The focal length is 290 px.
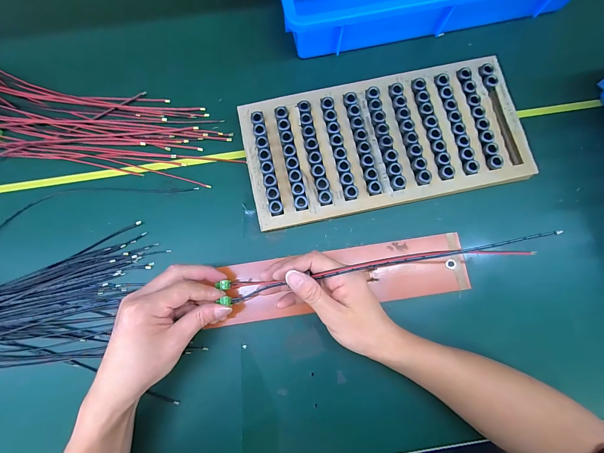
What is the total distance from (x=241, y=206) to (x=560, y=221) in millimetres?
417

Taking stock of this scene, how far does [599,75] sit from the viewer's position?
1.249 ft

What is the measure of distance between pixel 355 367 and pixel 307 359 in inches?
2.29

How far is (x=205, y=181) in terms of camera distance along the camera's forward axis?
394 mm

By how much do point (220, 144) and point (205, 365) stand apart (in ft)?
0.939

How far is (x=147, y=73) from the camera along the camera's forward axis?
42.1 centimetres

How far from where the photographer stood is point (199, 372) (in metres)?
0.349

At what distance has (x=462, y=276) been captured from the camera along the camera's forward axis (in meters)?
0.357

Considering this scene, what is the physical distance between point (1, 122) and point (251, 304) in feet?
1.396

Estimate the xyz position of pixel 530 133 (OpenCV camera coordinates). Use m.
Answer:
(0.327, -0.133, 0.417)

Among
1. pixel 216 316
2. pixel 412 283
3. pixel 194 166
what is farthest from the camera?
pixel 194 166

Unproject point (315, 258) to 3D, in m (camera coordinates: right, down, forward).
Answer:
(0.013, 0.033, 0.297)

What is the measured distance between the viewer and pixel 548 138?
40.2 cm

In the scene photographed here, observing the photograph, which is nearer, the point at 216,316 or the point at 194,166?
the point at 216,316

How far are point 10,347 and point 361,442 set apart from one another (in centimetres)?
43.4

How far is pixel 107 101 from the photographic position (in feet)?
1.358

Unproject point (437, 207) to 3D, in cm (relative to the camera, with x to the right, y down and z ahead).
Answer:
(17.9, -2.5, 38.3)

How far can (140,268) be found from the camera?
14.63 inches

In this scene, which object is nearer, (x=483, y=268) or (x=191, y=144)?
(x=483, y=268)

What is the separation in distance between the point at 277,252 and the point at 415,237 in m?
0.182

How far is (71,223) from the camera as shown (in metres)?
0.386

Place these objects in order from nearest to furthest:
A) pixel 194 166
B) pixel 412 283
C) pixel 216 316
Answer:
pixel 216 316 → pixel 412 283 → pixel 194 166
